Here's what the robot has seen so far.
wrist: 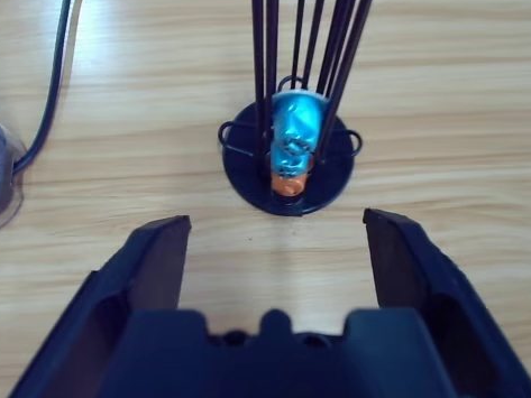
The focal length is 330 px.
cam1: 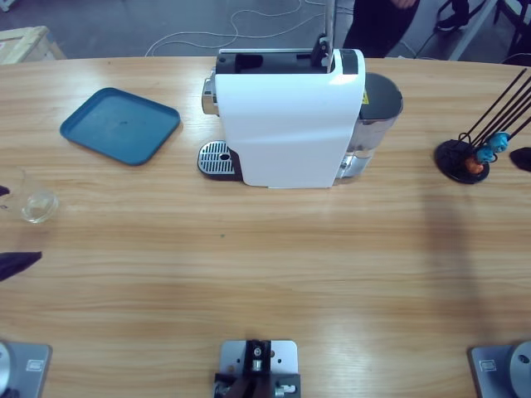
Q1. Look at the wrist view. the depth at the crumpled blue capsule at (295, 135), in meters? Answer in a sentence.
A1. From where the picture was taken, the crumpled blue capsule at (295, 135) is about 0.187m away.

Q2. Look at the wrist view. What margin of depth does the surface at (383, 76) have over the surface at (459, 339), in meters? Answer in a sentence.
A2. Relative to the surface at (459, 339), the surface at (383, 76) is further back by 0.255m.

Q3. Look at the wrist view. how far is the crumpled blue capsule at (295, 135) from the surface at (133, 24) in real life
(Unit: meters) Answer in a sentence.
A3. The surface at (133, 24) and the crumpled blue capsule at (295, 135) are 0.243m apart.

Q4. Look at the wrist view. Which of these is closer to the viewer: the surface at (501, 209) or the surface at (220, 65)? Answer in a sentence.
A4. Checking the surface at (501, 209) against the surface at (220, 65), the one with less depth is the surface at (501, 209).

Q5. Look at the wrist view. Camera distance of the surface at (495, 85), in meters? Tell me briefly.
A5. The surface at (495, 85) lies at roughly 0.316m from the camera.

